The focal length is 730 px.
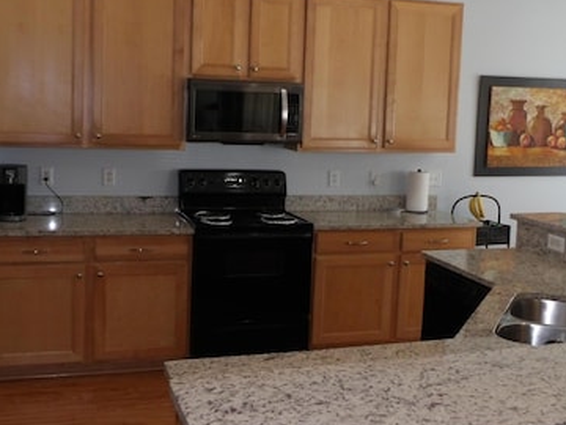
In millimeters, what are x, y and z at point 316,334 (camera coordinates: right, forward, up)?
(201, 4392, -726)

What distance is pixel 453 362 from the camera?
1.46 metres

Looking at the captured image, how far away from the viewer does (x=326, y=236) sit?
431 cm

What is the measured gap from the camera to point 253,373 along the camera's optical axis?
1388mm

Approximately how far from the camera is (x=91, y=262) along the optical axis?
12.9ft

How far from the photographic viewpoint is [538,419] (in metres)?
1.18

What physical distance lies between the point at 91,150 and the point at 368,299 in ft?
6.26

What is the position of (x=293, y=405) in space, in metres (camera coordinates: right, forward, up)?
(0.02, 1.21, -0.32)

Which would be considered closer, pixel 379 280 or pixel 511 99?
pixel 379 280

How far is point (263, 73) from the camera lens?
428 centimetres

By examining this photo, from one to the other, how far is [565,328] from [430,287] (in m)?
0.80

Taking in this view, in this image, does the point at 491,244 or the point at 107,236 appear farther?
the point at 491,244

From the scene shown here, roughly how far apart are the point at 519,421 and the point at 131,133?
326cm

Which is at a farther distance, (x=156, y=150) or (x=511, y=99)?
(x=511, y=99)

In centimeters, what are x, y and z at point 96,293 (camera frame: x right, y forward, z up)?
(-101, 396, -44)

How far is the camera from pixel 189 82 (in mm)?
4106

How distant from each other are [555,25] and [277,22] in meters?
2.34

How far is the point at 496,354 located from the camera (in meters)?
1.52

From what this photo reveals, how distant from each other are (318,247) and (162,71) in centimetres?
136

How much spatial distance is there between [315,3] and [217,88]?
0.80 m

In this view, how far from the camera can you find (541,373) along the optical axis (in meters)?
1.41
